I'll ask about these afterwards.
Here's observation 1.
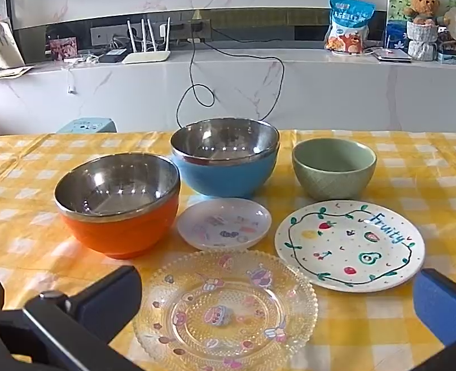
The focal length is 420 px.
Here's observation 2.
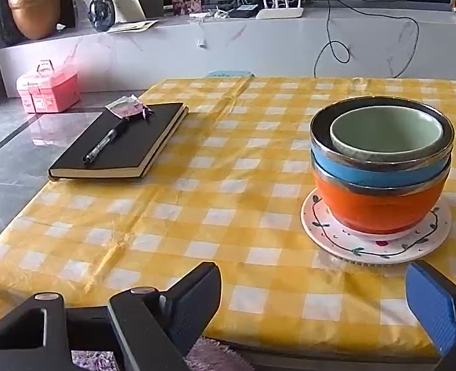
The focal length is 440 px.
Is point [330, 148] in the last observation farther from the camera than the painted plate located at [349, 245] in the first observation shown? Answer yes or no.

no

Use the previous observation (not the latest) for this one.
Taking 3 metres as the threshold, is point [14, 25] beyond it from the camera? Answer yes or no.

no

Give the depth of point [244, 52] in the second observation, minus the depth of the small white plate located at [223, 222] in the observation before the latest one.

1.30 metres

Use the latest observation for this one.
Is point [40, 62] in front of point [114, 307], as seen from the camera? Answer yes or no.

no

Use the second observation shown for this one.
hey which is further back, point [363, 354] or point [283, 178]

point [283, 178]

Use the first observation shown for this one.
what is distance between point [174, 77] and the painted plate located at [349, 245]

1.32 metres

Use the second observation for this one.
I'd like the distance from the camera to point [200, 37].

1.75 metres

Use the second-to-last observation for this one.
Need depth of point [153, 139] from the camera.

0.64 metres

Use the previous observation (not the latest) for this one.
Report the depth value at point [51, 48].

1.83 metres

